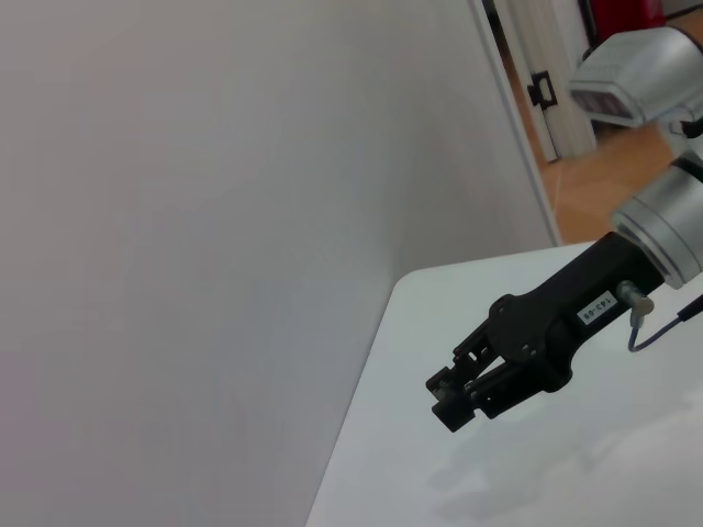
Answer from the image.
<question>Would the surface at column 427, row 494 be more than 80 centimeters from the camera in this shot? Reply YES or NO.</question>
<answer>NO</answer>
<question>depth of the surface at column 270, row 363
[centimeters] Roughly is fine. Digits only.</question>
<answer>59</answer>
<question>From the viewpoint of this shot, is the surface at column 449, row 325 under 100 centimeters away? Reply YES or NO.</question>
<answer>YES</answer>
